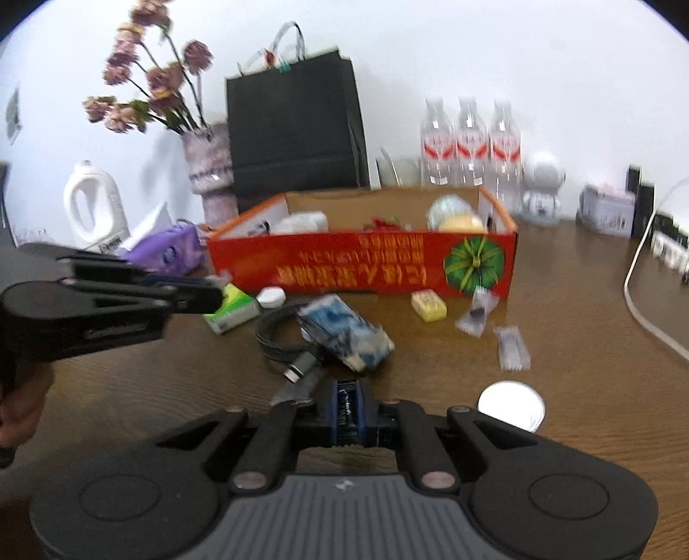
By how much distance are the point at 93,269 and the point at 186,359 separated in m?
0.127

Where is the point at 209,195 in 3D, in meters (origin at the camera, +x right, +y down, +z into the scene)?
(-0.297, -0.249, 0.620)

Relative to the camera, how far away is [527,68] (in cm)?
39.5

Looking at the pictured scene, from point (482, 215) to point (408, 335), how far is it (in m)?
0.260

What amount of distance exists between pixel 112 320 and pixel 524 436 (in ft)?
0.501

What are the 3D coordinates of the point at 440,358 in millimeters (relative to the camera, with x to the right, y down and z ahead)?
(69, 36, 228)

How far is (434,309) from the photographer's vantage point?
0.265 metres

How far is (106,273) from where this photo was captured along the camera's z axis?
16.4 centimetres

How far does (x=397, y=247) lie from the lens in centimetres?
27.7

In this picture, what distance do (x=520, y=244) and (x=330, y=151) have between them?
0.345 meters

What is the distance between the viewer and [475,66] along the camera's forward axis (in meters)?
0.431

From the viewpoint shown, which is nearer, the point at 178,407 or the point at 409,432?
the point at 409,432

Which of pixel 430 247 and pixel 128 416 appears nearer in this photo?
pixel 128 416

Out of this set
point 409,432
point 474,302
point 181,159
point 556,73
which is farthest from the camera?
point 181,159

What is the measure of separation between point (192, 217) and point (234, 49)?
475 mm

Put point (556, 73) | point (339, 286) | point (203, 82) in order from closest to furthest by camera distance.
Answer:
1. point (339, 286)
2. point (556, 73)
3. point (203, 82)

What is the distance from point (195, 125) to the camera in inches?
21.42

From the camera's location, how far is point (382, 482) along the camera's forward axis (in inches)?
2.21

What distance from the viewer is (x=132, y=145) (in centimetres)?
73.1

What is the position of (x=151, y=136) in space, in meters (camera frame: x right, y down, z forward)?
(-0.565, -0.504, 0.701)

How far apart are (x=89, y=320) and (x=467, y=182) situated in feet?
1.926

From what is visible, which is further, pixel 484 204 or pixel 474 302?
pixel 484 204

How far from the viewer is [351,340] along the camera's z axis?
0.206 metres
